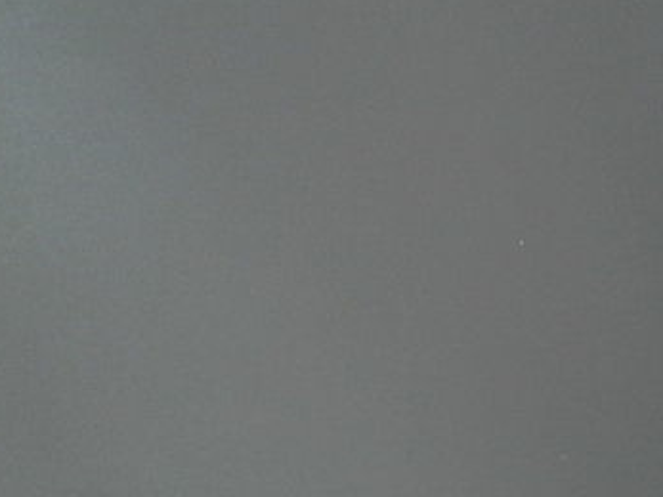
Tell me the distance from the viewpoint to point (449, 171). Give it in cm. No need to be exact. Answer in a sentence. The camera's distance to point (449, 171) comes out to 41 centimeters.
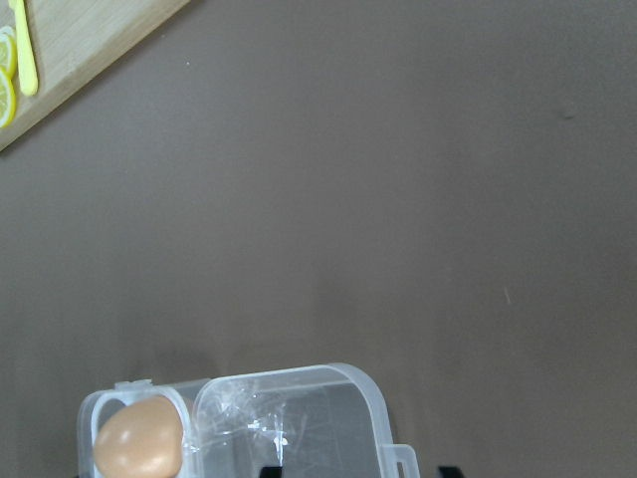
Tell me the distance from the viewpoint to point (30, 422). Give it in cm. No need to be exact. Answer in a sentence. The camera's distance to point (30, 422) comes out to 40 centimeters.
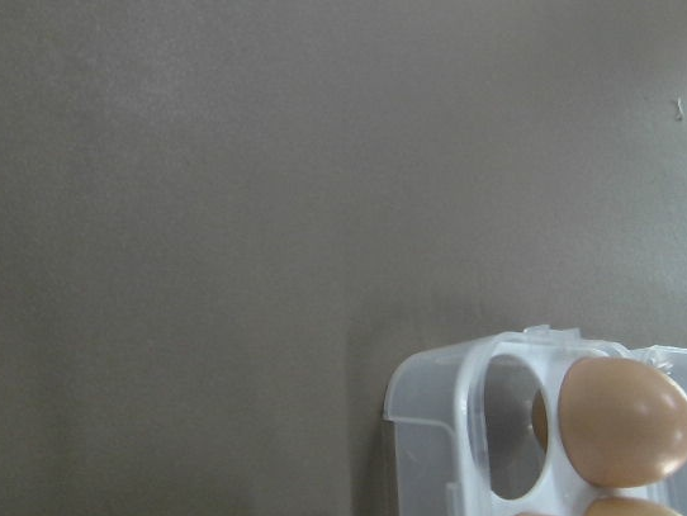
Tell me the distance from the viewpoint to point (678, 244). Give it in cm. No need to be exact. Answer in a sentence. The camera's distance to point (678, 244) comes out to 37 centimeters.
